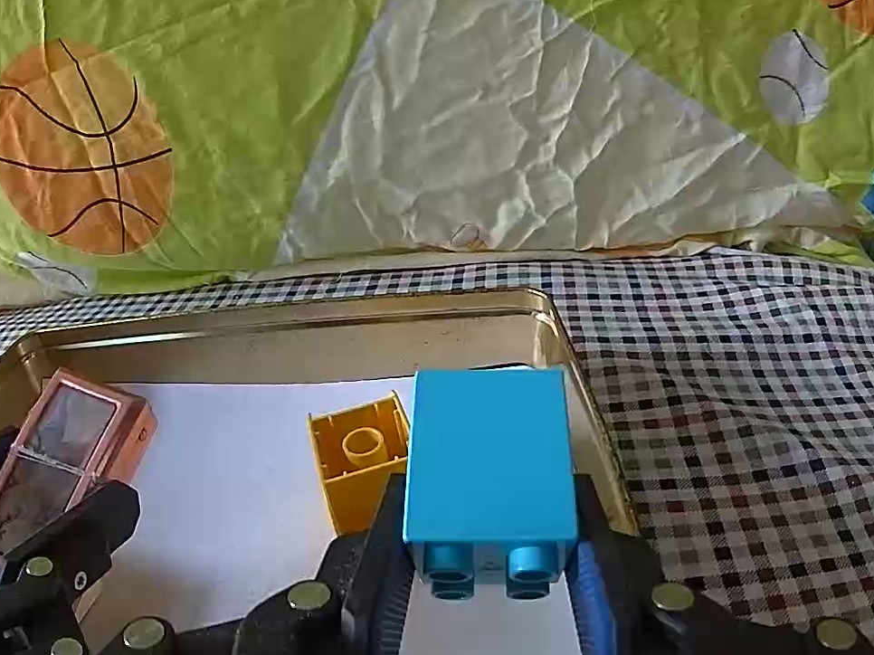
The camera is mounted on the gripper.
Prompt: distance from camera to the yellow toy at <360, 448>?
Response: 173 mm.

Prompt: Would a ruler show the blue block at <490, 468> as wider than 20 mm?
Response: Yes.

Prompt: Please tell me the depth of the blue block at <490, 468> as seen from the camera.
Response: 102 mm.

